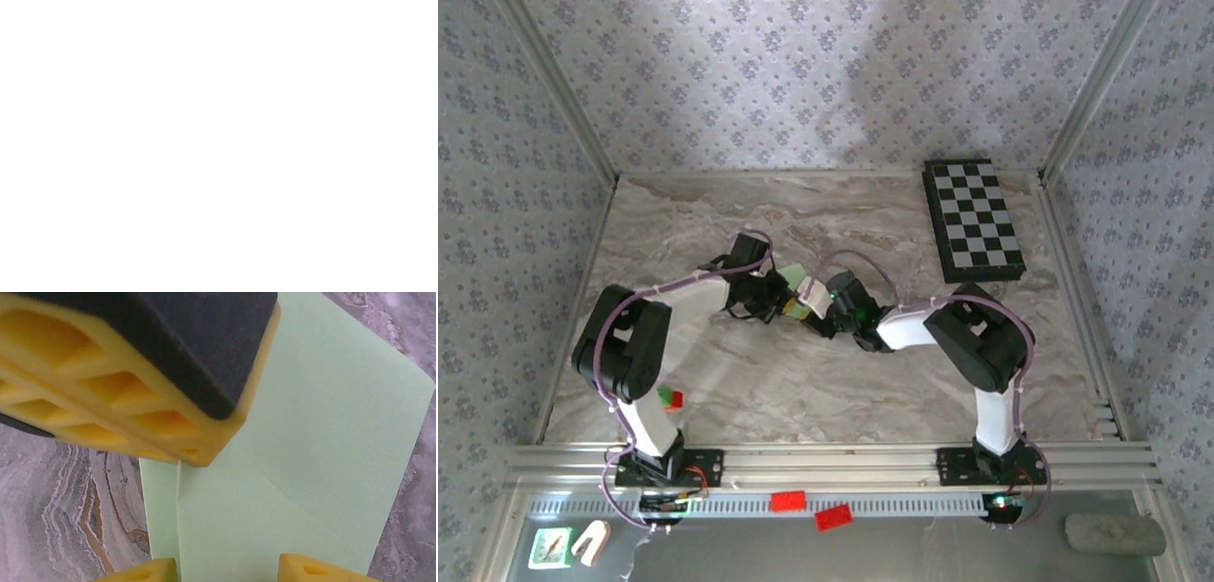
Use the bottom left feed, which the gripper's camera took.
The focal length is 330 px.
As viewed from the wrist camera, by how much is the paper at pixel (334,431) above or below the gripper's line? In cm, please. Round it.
2 cm up
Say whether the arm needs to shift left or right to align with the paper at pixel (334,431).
right
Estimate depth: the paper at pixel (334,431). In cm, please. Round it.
approximately 13 cm
